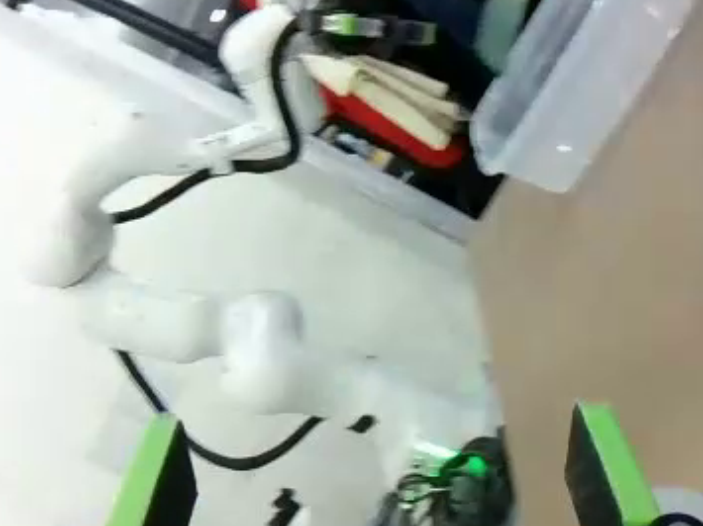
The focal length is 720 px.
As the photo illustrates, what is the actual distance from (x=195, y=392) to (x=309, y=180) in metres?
0.76

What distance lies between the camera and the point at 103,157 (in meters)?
0.92

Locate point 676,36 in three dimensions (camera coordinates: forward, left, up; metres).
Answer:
(0.701, -0.357, 0.246)

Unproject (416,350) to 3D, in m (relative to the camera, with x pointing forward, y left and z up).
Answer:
(2.224, -0.204, -0.277)

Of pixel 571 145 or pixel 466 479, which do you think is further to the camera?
pixel 466 479

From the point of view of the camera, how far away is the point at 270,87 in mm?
852

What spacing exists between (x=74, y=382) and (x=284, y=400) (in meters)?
1.69

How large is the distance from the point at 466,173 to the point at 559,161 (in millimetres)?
1584

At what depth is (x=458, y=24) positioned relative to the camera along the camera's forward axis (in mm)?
1864

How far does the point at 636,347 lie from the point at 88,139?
75.0cm

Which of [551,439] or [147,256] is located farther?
[147,256]

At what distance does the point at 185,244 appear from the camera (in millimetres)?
2127

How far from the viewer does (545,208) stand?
861mm

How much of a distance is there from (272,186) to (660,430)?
1676 millimetres

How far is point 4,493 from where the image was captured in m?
2.69

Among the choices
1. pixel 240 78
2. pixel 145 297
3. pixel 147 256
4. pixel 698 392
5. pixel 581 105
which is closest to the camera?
pixel 698 392

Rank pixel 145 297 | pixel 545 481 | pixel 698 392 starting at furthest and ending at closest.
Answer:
1. pixel 145 297
2. pixel 545 481
3. pixel 698 392

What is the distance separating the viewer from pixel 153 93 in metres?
2.07

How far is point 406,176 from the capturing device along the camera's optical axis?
2648 millimetres

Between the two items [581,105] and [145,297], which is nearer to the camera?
[581,105]

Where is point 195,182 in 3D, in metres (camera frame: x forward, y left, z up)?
(1.006, 0.225, 0.114)

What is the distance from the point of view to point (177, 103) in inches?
83.17

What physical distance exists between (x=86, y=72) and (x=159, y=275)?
66.4 cm
